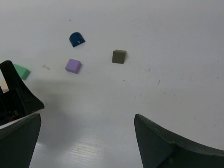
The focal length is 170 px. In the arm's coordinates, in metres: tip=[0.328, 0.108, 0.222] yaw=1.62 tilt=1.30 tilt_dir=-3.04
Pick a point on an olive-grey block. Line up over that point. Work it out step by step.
Olive-grey block: at (119, 56)
Where the gripper would land: (110, 147)
Offset right in the image ≈ 0.032 m
Offset up in the image ≈ 0.210 m
Image right, in the arm's axes = (cos(yaw), sin(yaw)) = (cos(1.62), sin(1.62)) = (-0.049, 0.999)
Image up, in the arm's axes = (-sin(yaw), cos(yaw)) = (-0.999, -0.049)
Move = offset right * image right + offset up * image up = 0.032 * (-0.049, 0.999) + 0.210 * (-0.999, -0.049) = (-0.211, 0.022) m
New position = tip + move = (0.328, 0.108) + (-0.211, 0.022) = (0.117, 0.130) m
Length of the move = sqrt((-0.211)^2 + 0.022^2) = 0.212 m
Already lined up (within 0.02 m)? 0.212 >= 0.02, so no
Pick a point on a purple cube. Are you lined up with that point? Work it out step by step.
Purple cube: at (73, 66)
Where the gripper would land: (110, 147)
Offset right in the image ≈ -0.080 m
Offset up in the image ≈ 0.192 m
Image right, in the arm's axes = (cos(yaw), sin(yaw)) = (cos(1.62), sin(1.62)) = (-0.049, 0.999)
Image up, in the arm's axes = (-sin(yaw), cos(yaw)) = (-0.999, -0.049)
Move = offset right * image right + offset up * image up = -0.080 * (-0.049, 0.999) + 0.192 * (-0.999, -0.049) = (-0.188, -0.089) m
New position = tip + move = (0.328, 0.108) + (-0.188, -0.089) = (0.140, 0.019) m
Length of the move = sqrt((-0.188)^2 + (-0.089)^2) = 0.208 m
Lined up (within 0.02 m)? 0.208 >= 0.02, so no
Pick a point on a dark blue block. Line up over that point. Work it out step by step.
Dark blue block: at (77, 39)
Where the gripper would land: (110, 147)
Offset right in the image ≈ -0.074 m
Offset up in the image ≈ 0.275 m
Image right, in the arm's axes = (cos(yaw), sin(yaw)) = (cos(1.62), sin(1.62)) = (-0.049, 0.999)
Image up, in the arm's axes = (-sin(yaw), cos(yaw)) = (-0.999, -0.049)
Move = offset right * image right + offset up * image up = -0.074 * (-0.049, 0.999) + 0.275 * (-0.999, -0.049) = (-0.271, -0.087) m
New position = tip + move = (0.328, 0.108) + (-0.271, -0.087) = (0.057, 0.021) m
Length of the move = sqrt((-0.271)^2 + (-0.087)^2) = 0.285 m
Already lined up (within 0.02 m)? 0.285 >= 0.02, so no
